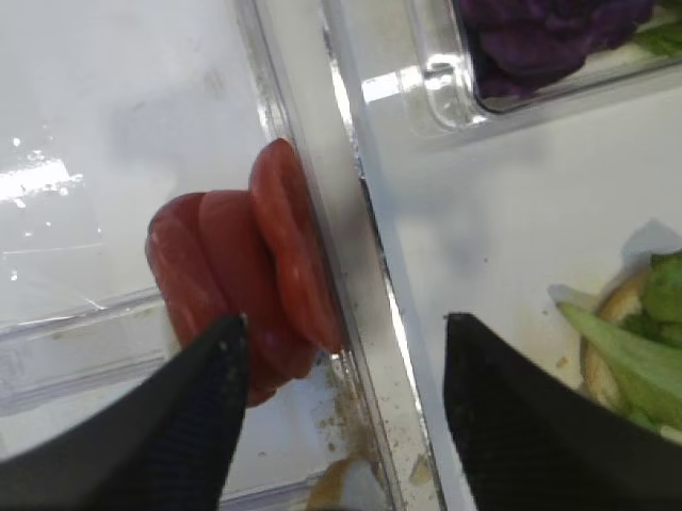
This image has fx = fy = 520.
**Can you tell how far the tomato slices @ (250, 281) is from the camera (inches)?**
about 6.6 in

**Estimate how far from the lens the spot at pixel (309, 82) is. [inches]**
about 8.6 in

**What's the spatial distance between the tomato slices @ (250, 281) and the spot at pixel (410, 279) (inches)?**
about 3.2 in

